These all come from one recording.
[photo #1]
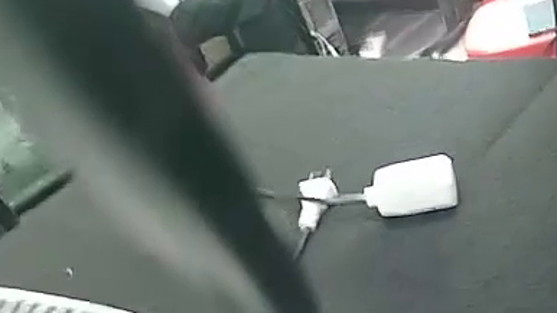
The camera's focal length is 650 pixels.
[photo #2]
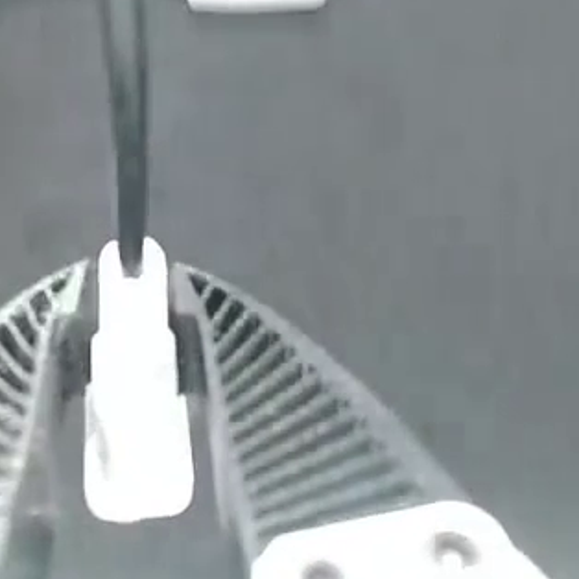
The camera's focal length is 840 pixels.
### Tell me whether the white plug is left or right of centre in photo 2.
Left

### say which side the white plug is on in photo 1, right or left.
Right

